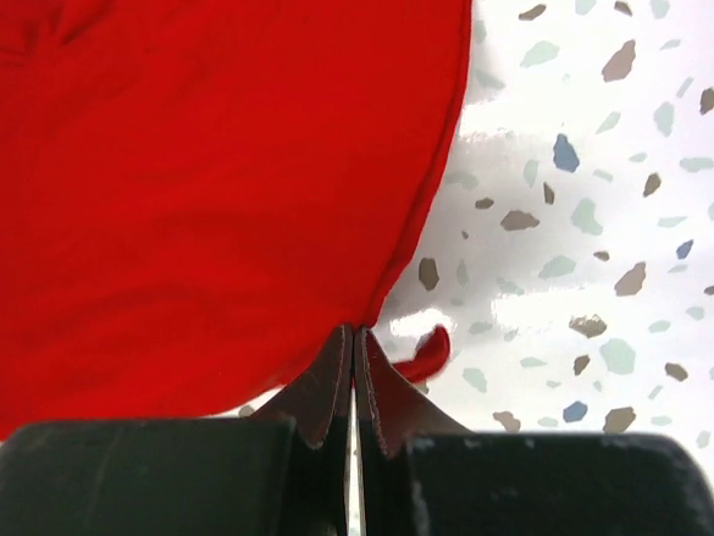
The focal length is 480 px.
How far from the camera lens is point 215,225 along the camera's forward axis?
12.13 inches

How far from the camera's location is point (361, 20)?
273mm

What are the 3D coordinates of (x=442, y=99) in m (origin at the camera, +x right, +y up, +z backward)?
(0.048, 0.095, -0.273)

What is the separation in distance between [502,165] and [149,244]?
9.07 inches

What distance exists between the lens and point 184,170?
1.018 feet

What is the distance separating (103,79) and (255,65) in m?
0.106

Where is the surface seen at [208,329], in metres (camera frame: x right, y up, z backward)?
(-0.100, -0.041, -0.320)

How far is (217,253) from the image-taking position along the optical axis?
310 mm

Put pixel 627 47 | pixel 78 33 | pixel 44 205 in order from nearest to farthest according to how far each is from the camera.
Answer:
pixel 627 47 < pixel 78 33 < pixel 44 205

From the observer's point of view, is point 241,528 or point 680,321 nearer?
point 241,528

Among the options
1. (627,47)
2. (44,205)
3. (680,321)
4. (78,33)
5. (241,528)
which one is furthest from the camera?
(44,205)

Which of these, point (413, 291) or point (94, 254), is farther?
point (94, 254)

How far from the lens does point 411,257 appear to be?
0.294 meters

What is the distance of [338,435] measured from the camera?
0.067 metres

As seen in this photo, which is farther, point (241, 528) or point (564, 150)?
point (564, 150)

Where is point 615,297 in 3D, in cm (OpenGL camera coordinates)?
(15.0, -1.7, -27.6)

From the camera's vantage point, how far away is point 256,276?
0.307m

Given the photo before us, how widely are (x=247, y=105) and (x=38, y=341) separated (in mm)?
233

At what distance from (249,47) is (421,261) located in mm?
166

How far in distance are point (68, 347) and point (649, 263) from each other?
1.267 feet

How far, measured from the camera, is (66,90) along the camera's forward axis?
31.8 cm

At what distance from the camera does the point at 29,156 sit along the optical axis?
333mm
